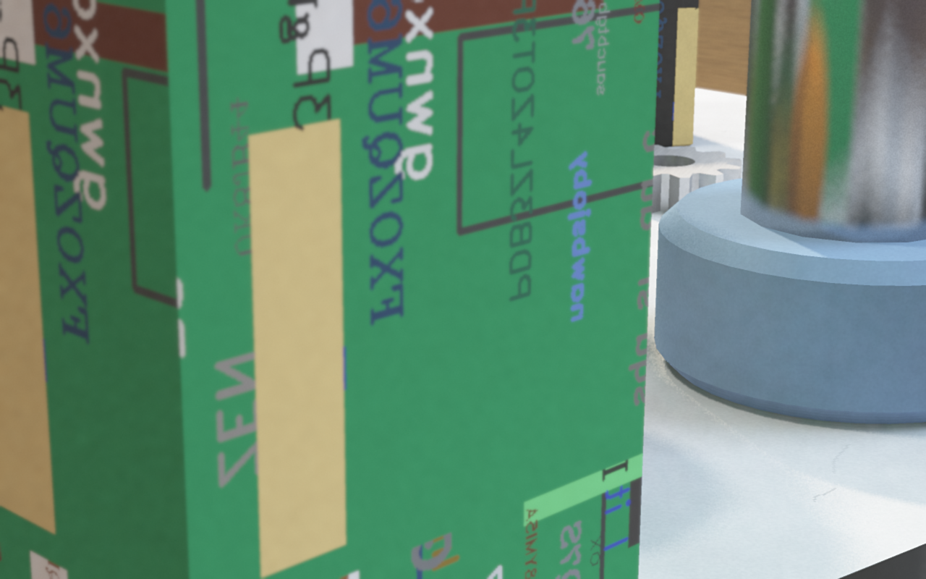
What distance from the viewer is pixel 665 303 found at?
0.401 m

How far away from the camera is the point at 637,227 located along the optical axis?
0.618 feet

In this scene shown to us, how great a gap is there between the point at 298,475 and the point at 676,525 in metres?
0.177

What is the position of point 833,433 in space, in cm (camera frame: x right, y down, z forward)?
(7.5, 2.9, 37.3)

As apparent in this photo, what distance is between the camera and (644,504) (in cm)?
33.7

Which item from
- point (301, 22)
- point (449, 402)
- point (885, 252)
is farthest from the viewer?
point (885, 252)

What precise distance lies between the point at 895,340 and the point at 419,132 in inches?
8.90

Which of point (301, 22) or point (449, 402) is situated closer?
point (301, 22)

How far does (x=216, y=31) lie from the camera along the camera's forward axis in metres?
0.145

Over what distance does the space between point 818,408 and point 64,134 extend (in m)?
0.248

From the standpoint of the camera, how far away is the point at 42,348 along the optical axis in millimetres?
164

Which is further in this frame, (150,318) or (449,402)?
(449,402)

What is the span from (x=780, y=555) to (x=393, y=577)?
0.517ft

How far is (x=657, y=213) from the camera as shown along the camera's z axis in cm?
54.4

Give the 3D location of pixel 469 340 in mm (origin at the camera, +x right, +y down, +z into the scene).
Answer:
(1, 5, 173)

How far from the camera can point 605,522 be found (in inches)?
7.68

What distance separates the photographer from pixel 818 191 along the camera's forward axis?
38.1 centimetres

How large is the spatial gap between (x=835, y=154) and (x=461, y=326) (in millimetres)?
222

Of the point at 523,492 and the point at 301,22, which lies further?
the point at 523,492

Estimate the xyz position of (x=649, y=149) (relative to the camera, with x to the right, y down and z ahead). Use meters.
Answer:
(0.019, -0.014, 0.187)

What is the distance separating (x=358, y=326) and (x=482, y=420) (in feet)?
0.068

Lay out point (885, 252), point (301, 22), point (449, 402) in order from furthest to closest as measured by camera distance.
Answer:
point (885, 252) > point (449, 402) > point (301, 22)

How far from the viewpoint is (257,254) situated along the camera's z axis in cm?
15.2
